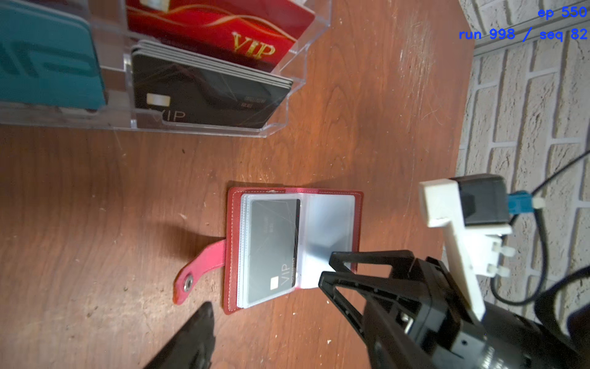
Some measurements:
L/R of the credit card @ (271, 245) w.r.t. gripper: left
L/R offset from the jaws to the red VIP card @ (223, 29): left by 3.4 cm
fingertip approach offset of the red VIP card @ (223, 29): 7.6 cm
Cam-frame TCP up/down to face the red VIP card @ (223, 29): up
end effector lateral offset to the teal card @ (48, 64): left by 9.9 cm
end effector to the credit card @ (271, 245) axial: 9.0 cm
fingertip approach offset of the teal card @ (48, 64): 3.9 cm
